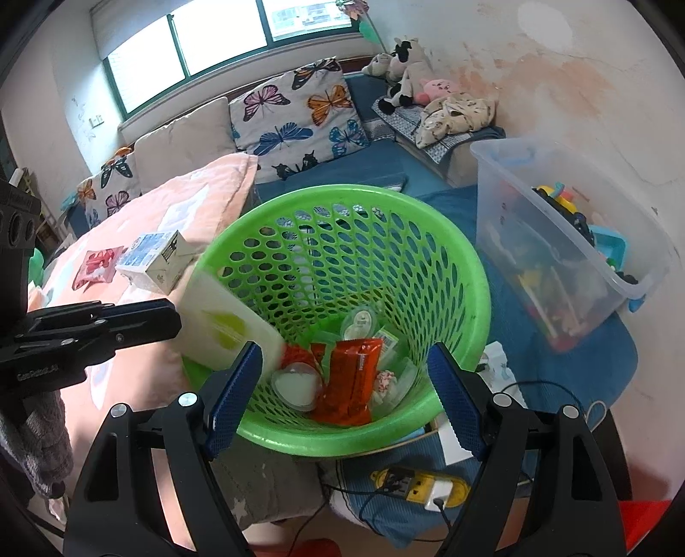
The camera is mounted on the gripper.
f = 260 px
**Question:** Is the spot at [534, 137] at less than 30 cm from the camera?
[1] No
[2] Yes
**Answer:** [1]

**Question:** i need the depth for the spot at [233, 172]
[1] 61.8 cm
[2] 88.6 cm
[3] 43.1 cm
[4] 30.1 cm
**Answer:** [3]

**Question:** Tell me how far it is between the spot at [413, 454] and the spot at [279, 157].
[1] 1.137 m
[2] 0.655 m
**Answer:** [1]

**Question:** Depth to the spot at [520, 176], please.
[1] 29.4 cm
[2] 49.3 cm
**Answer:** [2]

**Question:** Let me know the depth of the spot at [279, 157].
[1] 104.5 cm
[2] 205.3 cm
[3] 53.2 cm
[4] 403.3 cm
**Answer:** [1]

